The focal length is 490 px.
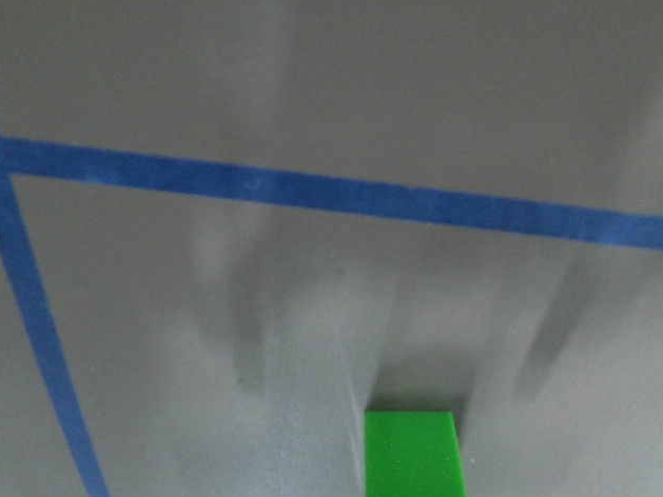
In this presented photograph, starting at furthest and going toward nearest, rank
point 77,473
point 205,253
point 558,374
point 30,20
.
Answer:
point 77,473
point 558,374
point 205,253
point 30,20

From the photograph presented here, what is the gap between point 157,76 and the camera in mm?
109

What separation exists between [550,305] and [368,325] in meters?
0.055

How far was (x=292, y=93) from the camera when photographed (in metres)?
0.110

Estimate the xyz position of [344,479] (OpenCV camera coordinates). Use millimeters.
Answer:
(5, 98, 206)

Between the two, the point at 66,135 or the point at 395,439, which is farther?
the point at 395,439

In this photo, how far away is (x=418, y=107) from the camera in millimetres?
111

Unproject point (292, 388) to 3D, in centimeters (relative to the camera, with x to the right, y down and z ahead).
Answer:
(-1.4, 4.9, 17.1)

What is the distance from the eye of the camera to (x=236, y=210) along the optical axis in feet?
0.423

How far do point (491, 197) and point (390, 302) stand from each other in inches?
1.71

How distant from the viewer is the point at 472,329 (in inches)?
5.95

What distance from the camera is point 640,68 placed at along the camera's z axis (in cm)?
10.4

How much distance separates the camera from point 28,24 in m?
0.103

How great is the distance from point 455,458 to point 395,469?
20 mm

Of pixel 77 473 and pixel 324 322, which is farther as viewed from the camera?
pixel 77 473

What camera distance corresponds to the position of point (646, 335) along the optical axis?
150 millimetres

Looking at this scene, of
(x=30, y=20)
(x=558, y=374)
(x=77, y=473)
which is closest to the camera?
(x=30, y=20)

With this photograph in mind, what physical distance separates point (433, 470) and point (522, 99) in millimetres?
117

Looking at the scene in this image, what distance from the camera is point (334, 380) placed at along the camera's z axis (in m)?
0.168

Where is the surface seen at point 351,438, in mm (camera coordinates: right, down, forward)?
(8, 73, 188)

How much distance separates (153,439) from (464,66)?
0.176 meters

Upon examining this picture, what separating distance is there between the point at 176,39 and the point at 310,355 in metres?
0.102

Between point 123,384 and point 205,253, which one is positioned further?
point 123,384
